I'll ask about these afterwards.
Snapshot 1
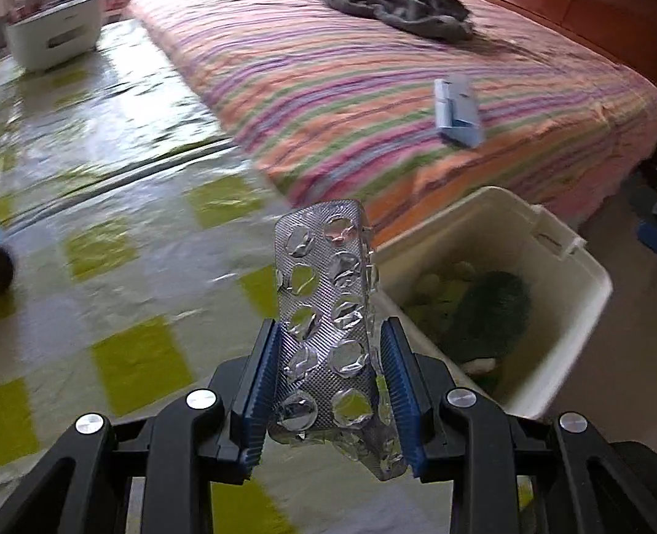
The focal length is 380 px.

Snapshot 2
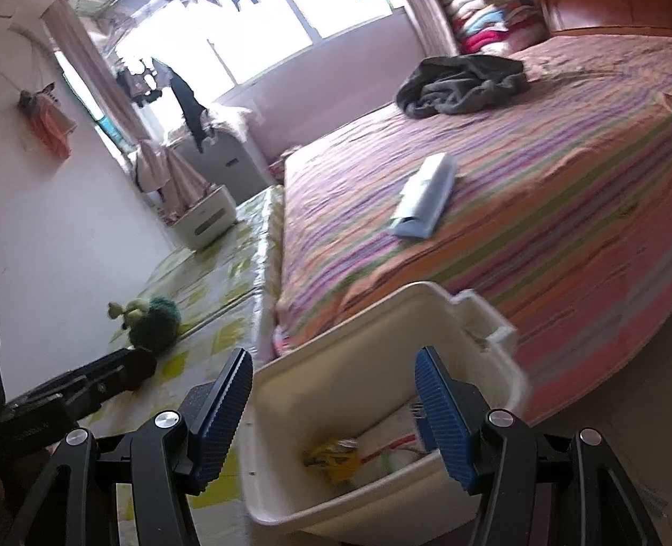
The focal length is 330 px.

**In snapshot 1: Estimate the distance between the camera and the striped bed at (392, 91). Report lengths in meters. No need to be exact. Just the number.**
0.47

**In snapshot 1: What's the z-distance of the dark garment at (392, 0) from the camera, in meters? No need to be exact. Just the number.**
0.77

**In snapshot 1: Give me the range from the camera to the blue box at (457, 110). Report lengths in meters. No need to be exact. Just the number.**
0.39

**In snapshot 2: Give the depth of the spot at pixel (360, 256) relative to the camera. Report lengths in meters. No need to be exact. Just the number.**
0.39

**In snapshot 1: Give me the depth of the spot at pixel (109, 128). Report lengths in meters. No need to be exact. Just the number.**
0.37

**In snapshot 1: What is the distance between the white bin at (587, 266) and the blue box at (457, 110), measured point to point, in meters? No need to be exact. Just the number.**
0.23

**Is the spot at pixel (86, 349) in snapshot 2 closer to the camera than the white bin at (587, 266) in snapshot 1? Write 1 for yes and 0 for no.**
0

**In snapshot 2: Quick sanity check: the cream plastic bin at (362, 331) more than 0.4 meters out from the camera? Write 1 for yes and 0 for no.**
0

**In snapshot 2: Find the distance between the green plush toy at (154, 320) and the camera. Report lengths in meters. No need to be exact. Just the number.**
0.48

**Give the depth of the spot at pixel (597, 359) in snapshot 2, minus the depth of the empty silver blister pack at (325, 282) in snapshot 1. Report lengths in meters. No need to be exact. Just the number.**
0.27

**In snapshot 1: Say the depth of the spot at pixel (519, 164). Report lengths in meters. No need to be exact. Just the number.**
0.44

